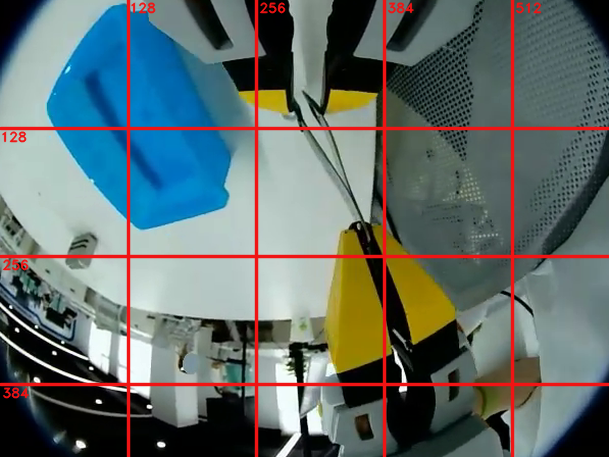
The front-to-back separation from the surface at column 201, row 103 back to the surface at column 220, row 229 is 131 millimeters.
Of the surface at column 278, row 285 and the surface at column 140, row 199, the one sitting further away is the surface at column 278, row 285.
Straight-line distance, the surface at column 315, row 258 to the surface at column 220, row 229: 150 millimeters.
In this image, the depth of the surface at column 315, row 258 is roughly 332 millimeters.
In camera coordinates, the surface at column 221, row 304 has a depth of 532 millimeters.
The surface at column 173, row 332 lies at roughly 1705 millimeters from the camera.
